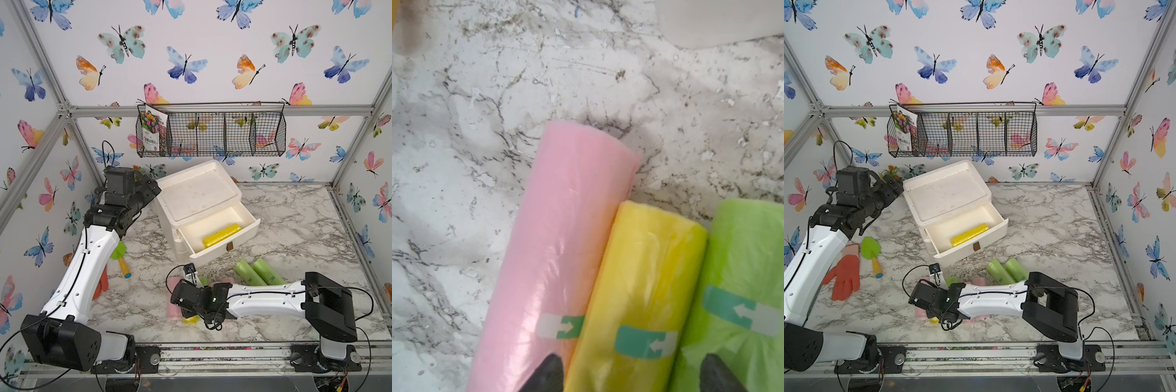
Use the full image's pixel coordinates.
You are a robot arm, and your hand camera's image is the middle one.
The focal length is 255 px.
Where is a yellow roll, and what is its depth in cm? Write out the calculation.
Pixel: (637, 274)
Edge pixels: (583, 324), (675, 350)
Size in pixels = sqrt((675 - 583)^2 + (350 - 324)^2) = 96 px
Actual size: about 4.0 cm
Distance = focal length * actual size / size in pixels = 255 * 4.0 / 96 = 10.6 cm
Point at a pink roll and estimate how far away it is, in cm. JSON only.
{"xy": [559, 235], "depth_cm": 11.5}
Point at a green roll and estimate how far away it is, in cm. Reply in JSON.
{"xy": [762, 255], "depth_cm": 9.8}
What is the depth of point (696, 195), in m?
0.148
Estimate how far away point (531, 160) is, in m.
0.167
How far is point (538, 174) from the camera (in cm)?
11.7
